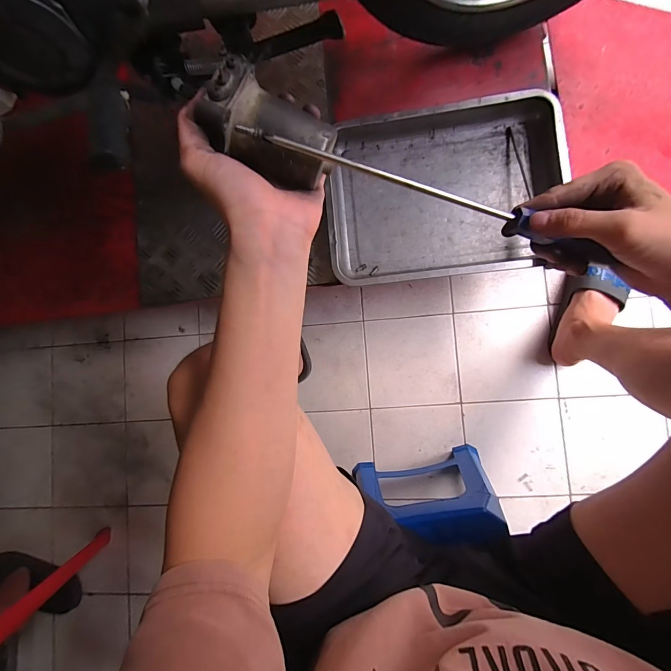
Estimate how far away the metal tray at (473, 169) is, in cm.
60.5
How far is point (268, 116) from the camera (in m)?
0.235
